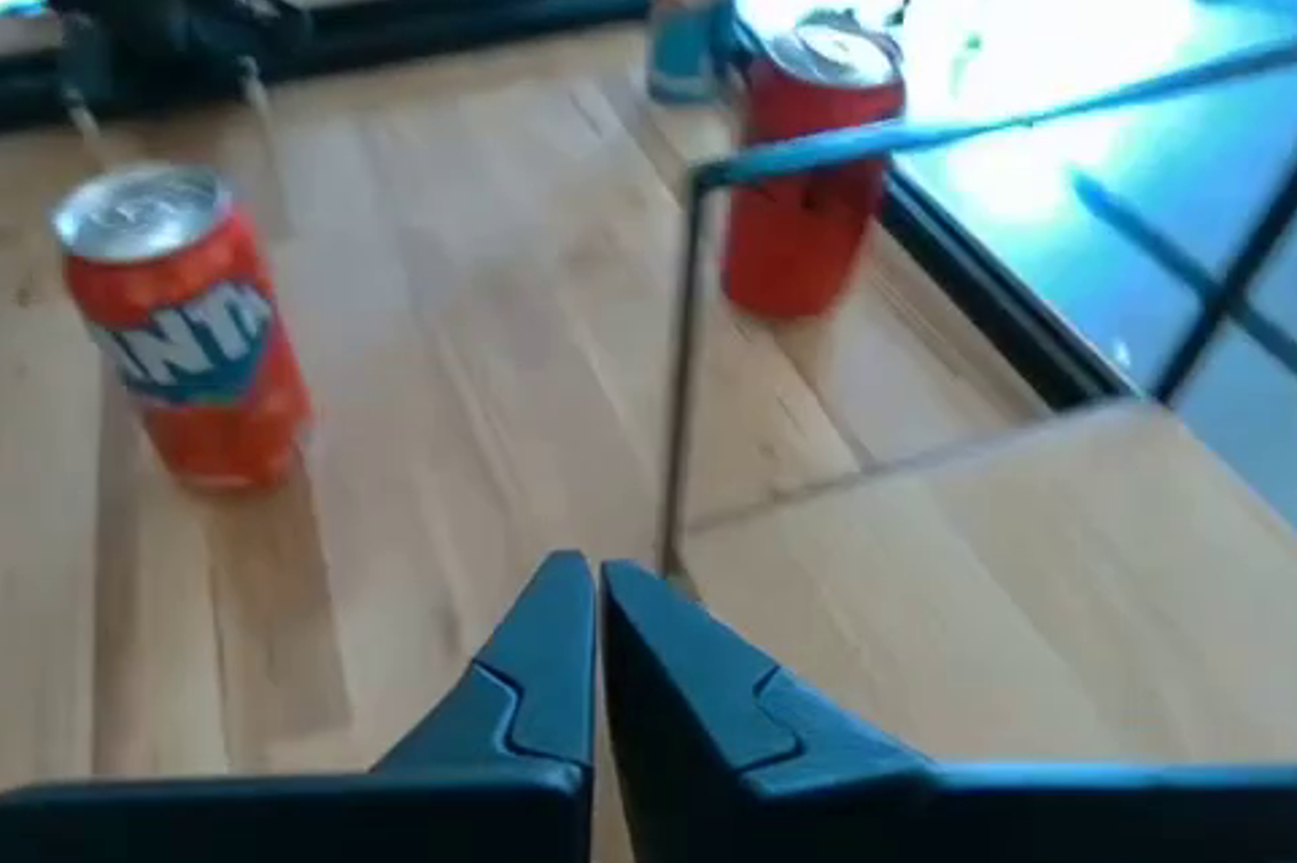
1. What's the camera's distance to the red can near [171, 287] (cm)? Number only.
27.7
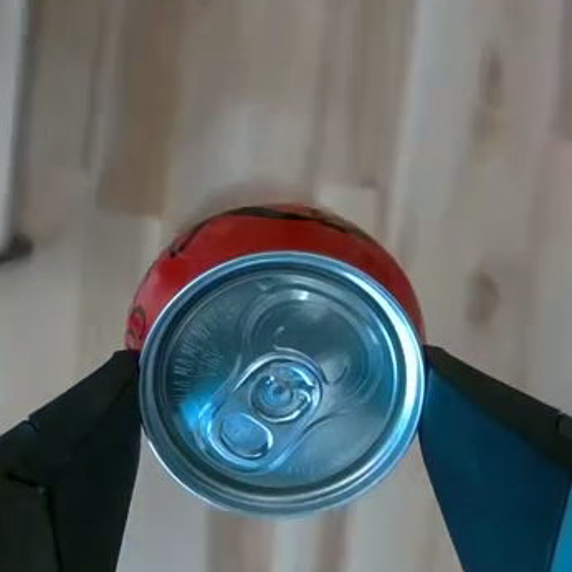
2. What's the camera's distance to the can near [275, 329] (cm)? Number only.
8.9
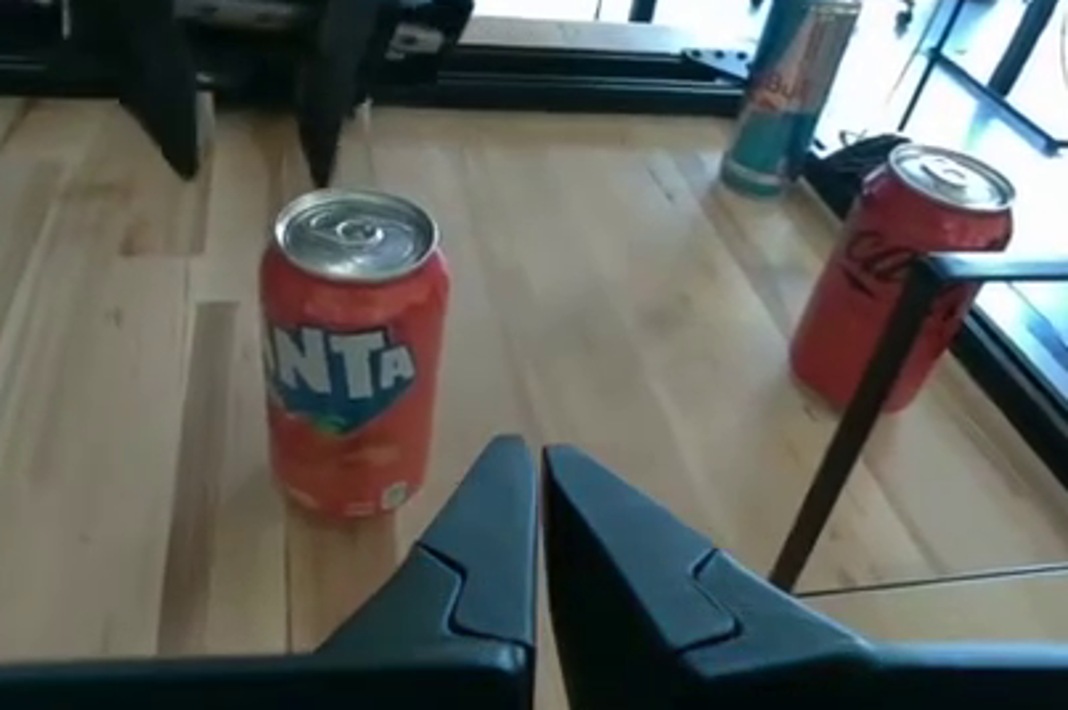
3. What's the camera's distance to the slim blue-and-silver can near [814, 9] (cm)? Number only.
50.7
